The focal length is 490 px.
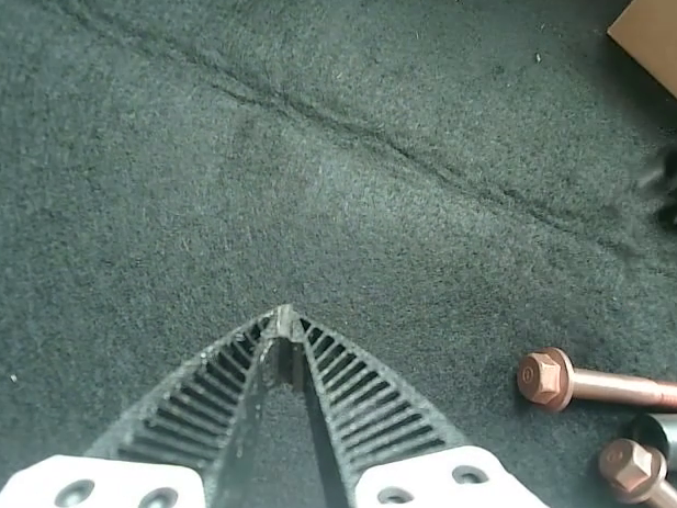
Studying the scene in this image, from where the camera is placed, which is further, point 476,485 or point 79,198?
point 79,198

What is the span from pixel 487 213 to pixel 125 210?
0.142m

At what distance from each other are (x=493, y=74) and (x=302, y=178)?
10.6 cm

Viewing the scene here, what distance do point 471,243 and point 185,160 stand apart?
118mm

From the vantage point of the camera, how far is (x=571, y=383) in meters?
0.163

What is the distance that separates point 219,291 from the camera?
178 mm

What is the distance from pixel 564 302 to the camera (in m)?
0.186

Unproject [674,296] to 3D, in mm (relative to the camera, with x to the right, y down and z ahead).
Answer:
(129, 16, 191)

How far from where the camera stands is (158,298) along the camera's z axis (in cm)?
17.7

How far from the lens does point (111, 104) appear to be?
0.691 feet

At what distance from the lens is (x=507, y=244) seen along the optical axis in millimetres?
193

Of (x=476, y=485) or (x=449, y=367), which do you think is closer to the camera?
(x=476, y=485)

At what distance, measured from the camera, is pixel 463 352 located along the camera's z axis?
0.174 meters

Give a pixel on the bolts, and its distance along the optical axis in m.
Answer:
[599,387], 0.166 m

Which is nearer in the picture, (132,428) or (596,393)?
(132,428)

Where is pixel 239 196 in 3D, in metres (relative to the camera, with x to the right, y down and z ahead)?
(-0.039, -0.022, 0.194)

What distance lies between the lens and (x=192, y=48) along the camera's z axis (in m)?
0.225

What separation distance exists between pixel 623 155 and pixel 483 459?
18.6 centimetres
